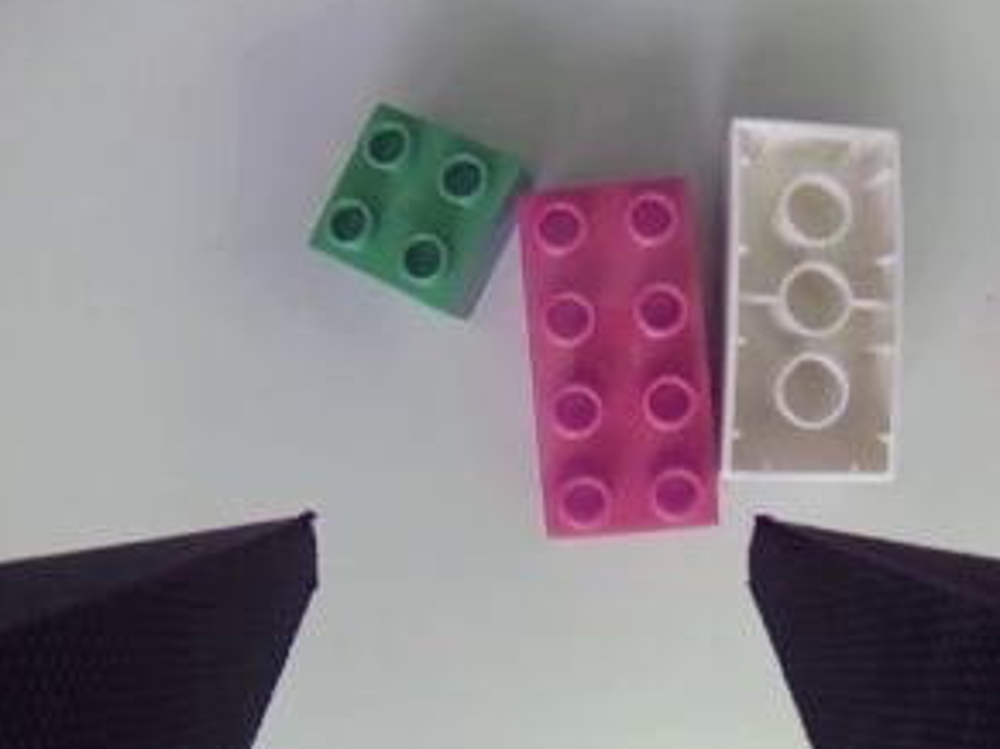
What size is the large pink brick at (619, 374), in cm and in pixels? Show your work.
True size: about 6.2 cm
Opposite edges: (603, 185), (634, 531)
Size in pixels = sqrt((634 - 603)^2 + (531 - 185)^2) = 347 px
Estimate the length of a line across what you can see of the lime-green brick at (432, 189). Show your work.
True size: about 3.1 cm
Opposite edges: (386, 283), (460, 135)
Size in pixels = sqrt((460 - 386)^2 + (283 - 135)^2) = 165 px
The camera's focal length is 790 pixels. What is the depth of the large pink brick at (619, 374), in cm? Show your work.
Depth = focal length * true size / size in pixels = 790 * 6.2 / 347 = 14.1 cm
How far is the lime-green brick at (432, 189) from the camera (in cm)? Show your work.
Depth = focal length * true size / size in pixels = 790 * 3.1 / 165 = 14.8 cm
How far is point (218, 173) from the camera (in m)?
0.167
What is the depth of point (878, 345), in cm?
12.9
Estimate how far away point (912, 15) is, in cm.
15.1
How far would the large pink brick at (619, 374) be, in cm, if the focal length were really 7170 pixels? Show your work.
Depth = focal length * true size / size in pixels = 7170 * 6.2 / 347 = 128.1 cm
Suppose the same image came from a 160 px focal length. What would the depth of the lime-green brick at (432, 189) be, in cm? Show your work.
Depth = focal length * true size / size in pixels = 160 * 3.1 / 165 = 3.0 cm
